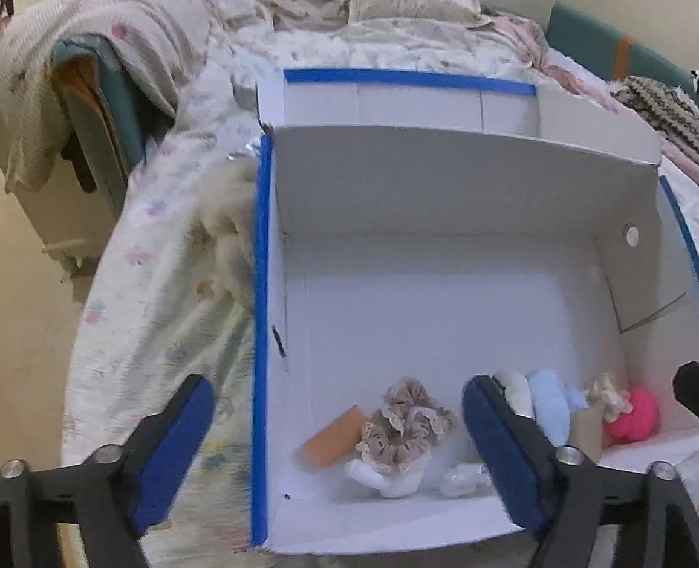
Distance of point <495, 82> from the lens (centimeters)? 41.6 cm
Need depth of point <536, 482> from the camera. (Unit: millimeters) 63 mm
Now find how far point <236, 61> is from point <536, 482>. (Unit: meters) 0.822 m
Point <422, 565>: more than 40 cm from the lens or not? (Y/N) N
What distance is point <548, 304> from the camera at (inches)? 12.1 in
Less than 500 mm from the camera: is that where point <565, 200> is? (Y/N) Y
